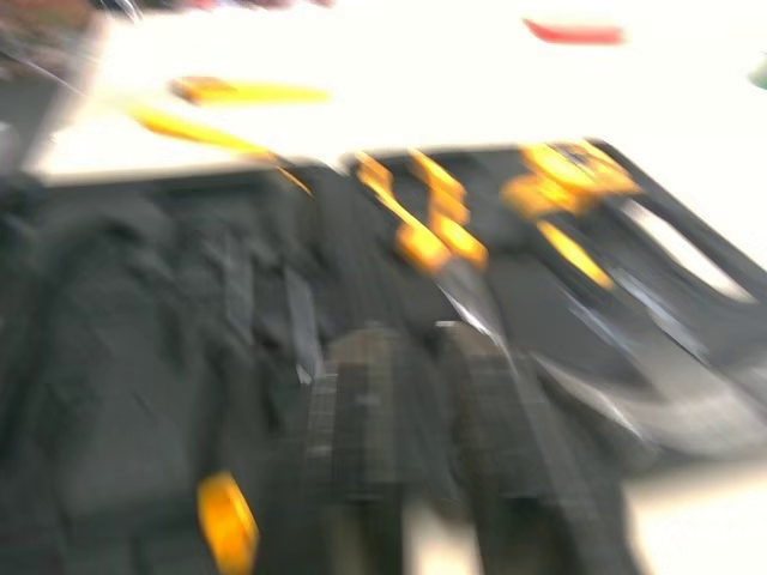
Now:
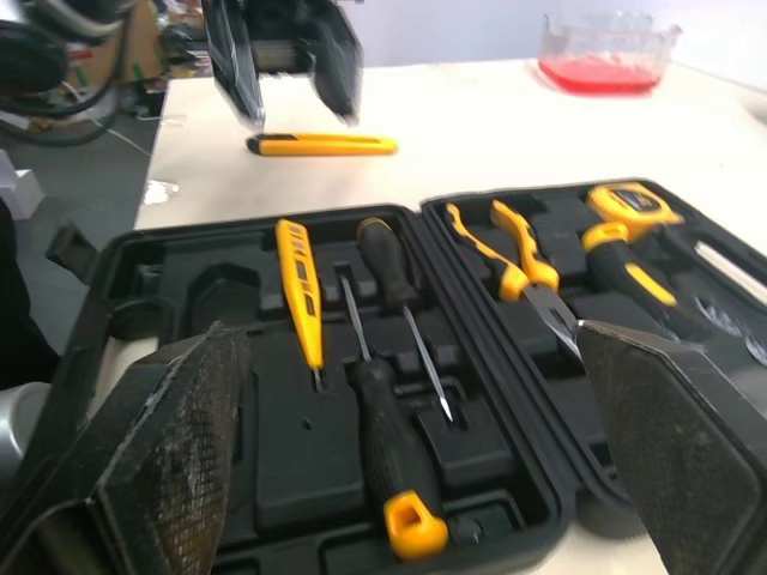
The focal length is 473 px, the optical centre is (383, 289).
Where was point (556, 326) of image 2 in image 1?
[458, 298]
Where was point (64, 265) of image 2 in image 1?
out of view
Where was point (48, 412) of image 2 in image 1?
out of view
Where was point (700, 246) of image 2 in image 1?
[647, 214]
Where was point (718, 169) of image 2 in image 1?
[689, 135]
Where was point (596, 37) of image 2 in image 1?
out of view
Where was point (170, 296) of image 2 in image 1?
[31, 253]
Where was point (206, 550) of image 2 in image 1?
on the gripper
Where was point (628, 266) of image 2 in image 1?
[558, 237]
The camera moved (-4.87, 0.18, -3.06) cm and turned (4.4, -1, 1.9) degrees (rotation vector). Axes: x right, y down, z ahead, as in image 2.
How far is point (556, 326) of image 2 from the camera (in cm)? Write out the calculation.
Match in image 1: (458, 298)
Lens distortion: small
With the camera's turn undone = (458, 298) rotated by (-4.4, 1, -1.9) degrees = (468, 332)
Shift in x = 468 − 556 = -88 px
Pixels from centre = 468 − 383 = 85 px
Depth = (focal length × move right − pixels from centre × move ahead) / shift = (473 × (-4.87) − 85 × (-3.06)) / (-88) = (-2303.51 − (-260.1)) / (-88) = -2043.41 / (-88) = 23.2 cm
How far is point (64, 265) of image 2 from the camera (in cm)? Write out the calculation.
Match in image 1: out of view, so can't triangulate
Depth ≈ 24.7 cm
